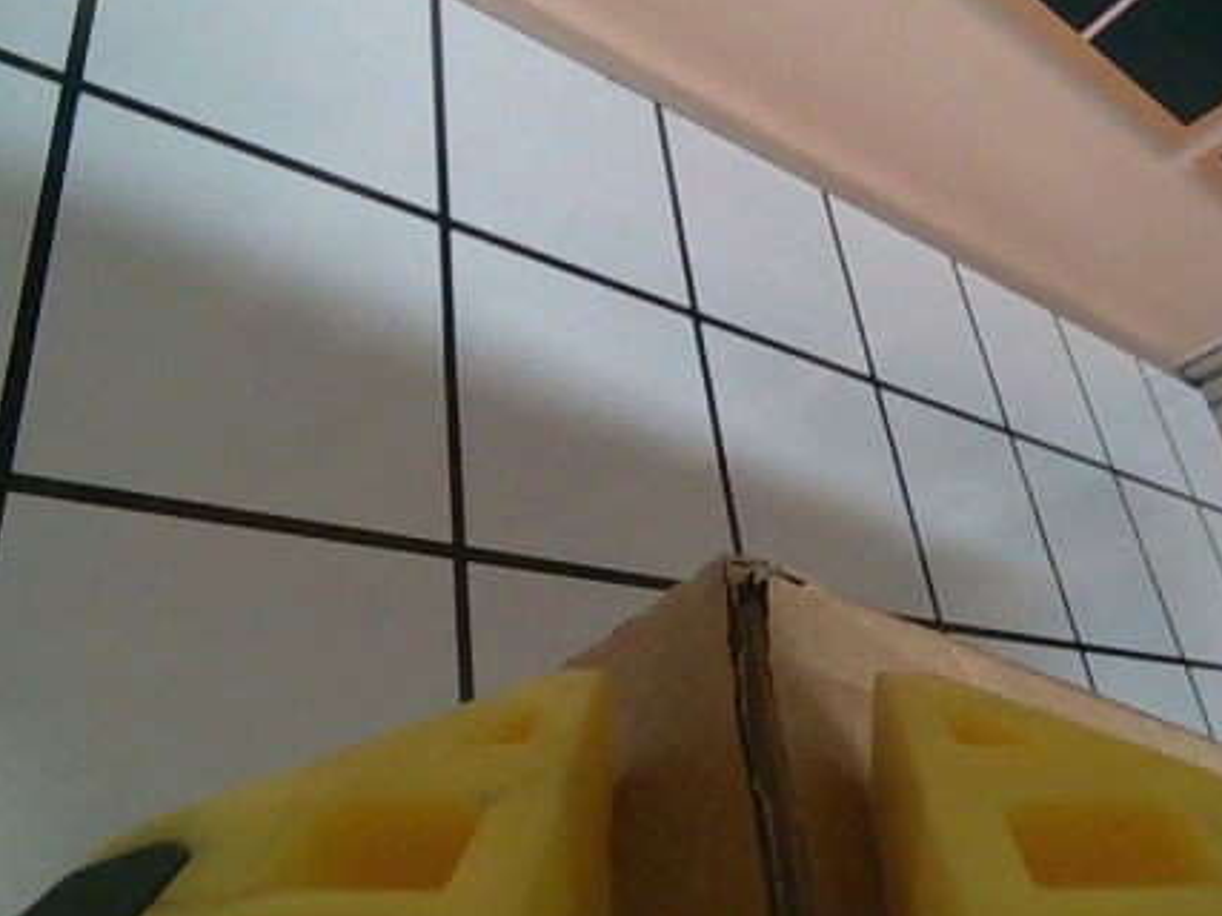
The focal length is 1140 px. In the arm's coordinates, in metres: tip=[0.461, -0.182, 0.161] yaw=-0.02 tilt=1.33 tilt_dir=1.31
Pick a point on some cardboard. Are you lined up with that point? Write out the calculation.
Cardboard: at (748, 894)
Where the gripper would land if lowered straight down: (738, 727)
Gap right in the image ≈ -0.006 m
Gap up in the image ≈ -0.015 m
Image right, in the arm's axes = (cos(yaw), sin(yaw)) = (cos(-0.02), sin(-0.02)) = (1.000, -0.020)
Image up, in the arm's axes = (-sin(yaw), cos(yaw)) = (0.020, 1.000)
Move = gap right × image right + gap up × image up = -0.006 × (1.000, -0.020) + (-0.015) × (0.020, 1.000) = (-0.006, -0.015) m
New position = tip + move = (0.461, -0.182) + (-0.006, -0.015) = (0.455, -0.197) m
Distance to move = √((-0.006)² + (-0.015)²) = 0.016 m
Lined up (within 0.02 m)? 0.016 < 0.02, so yes
